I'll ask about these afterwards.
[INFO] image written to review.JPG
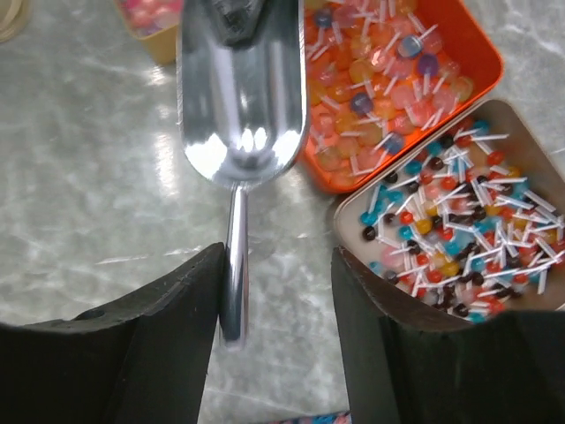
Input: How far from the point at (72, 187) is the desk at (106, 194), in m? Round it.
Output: 0.03m.
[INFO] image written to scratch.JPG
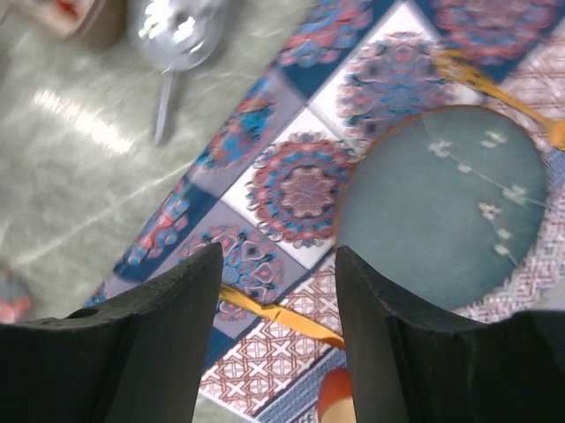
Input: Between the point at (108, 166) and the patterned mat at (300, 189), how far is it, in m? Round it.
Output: 0.17m.
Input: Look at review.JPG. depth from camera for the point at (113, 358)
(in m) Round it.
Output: 0.06m.
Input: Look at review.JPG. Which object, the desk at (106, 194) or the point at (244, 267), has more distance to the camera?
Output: The desk at (106, 194).
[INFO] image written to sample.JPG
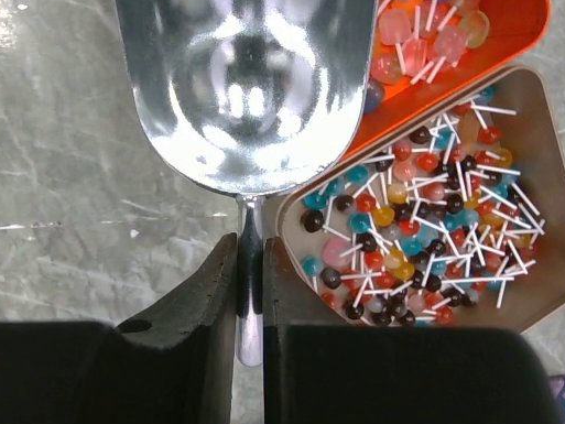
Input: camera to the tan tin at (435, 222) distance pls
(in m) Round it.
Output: 0.32m.
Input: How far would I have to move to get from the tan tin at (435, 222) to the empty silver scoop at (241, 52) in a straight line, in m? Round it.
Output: 0.26m.
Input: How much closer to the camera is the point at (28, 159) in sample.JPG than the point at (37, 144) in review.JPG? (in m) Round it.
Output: 0.09m.
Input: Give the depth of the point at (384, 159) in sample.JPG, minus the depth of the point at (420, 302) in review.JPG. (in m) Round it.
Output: 0.21m.
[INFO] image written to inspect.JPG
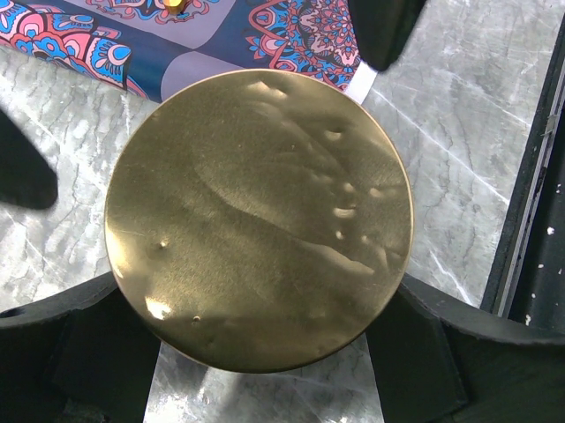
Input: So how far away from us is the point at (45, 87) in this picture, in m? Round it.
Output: 0.18m.
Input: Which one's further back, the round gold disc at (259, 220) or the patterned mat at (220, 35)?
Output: The patterned mat.
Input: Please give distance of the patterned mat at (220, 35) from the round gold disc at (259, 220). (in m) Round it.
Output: 0.13m.
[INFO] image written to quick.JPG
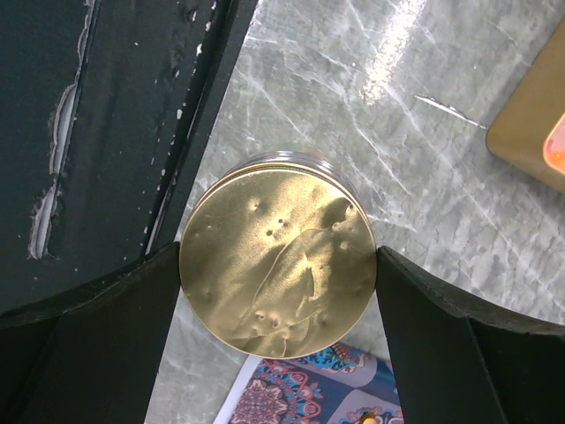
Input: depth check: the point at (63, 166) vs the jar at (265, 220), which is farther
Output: The point at (63, 166).
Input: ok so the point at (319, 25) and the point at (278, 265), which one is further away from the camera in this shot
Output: The point at (319, 25).
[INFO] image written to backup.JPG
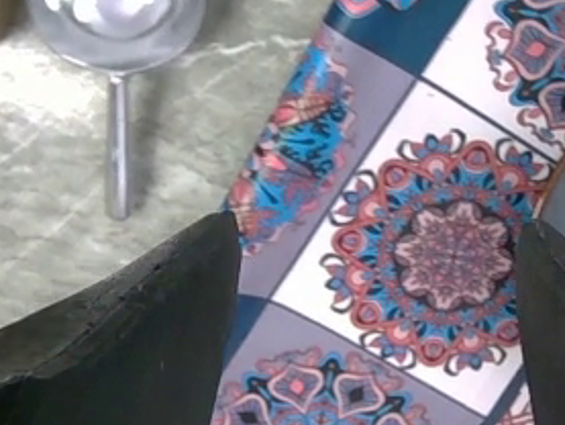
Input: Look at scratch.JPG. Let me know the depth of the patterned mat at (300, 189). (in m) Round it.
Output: 0.33m.
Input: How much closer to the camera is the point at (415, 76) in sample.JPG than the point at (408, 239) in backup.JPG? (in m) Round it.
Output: 0.06m.
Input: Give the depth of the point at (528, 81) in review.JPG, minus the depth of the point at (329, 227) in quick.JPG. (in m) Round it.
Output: 0.22m.
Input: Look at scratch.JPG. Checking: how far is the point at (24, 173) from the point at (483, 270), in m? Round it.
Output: 0.45m.
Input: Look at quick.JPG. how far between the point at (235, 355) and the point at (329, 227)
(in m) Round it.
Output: 0.18m.
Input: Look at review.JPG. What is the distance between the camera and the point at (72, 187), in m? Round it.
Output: 0.33m.
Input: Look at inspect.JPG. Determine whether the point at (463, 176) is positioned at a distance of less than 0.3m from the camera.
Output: Yep.
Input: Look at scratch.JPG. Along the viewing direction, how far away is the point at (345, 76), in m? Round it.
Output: 0.30m.
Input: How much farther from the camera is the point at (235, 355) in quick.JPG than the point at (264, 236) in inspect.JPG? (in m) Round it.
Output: 0.18m.
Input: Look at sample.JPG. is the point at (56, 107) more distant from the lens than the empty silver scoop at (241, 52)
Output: Yep.
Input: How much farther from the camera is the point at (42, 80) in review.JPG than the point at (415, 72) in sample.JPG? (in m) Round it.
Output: 0.05m.
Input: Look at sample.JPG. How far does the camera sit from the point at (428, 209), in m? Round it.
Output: 0.32m.
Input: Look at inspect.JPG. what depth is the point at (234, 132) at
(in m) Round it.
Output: 0.09m.
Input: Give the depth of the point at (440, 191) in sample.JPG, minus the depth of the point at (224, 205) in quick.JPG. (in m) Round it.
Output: 0.19m.
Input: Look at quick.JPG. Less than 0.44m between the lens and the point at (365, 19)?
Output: Yep.
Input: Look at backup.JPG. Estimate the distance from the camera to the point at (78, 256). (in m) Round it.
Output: 0.36m.
